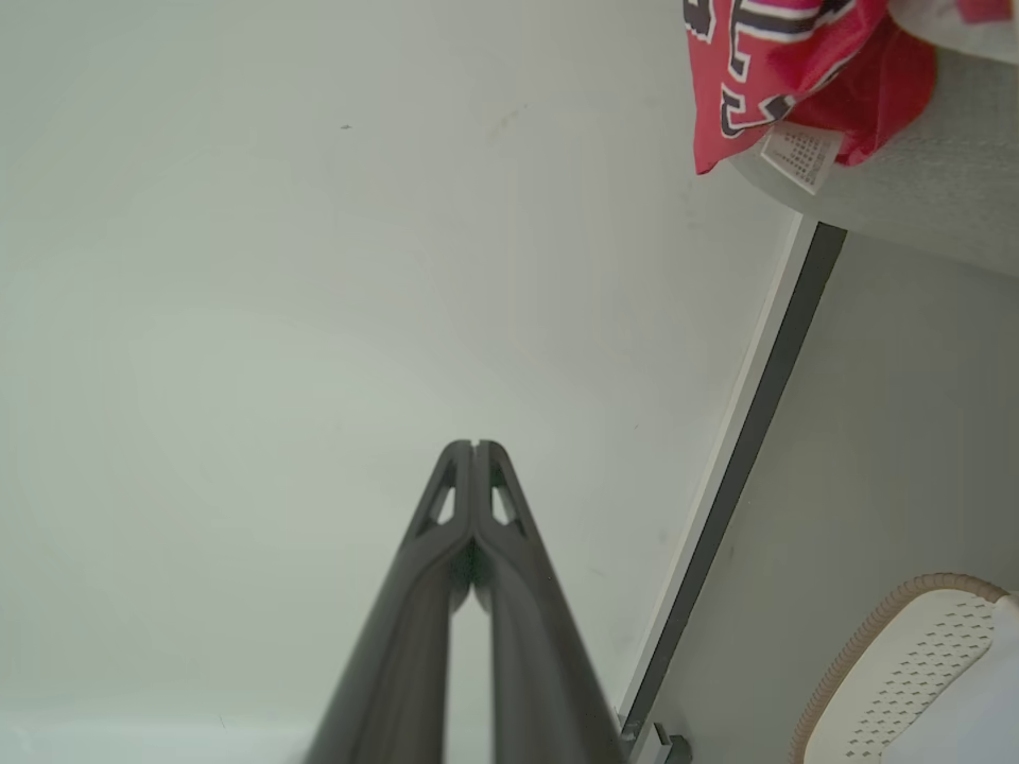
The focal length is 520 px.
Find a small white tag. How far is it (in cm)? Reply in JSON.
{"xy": [800, 150], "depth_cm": 18.5}
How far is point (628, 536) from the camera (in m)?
0.805
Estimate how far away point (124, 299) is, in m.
0.593
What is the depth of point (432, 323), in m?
0.628
